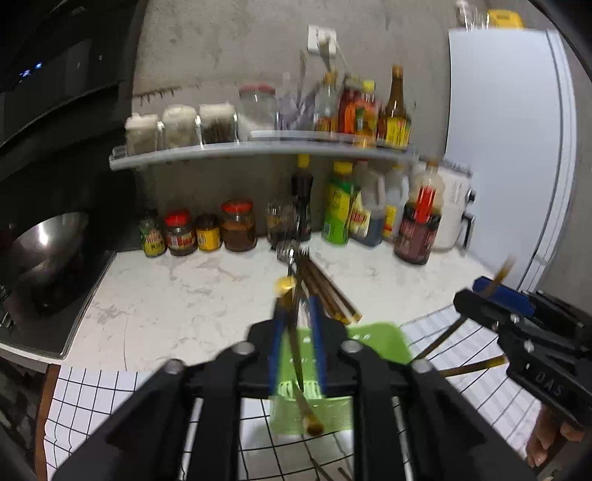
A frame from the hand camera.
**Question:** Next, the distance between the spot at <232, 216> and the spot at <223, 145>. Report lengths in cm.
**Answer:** 19.3

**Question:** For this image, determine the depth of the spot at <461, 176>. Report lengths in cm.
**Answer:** 53.4

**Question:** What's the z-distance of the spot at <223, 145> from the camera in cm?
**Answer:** 42.3

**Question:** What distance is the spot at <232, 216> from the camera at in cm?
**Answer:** 56.3

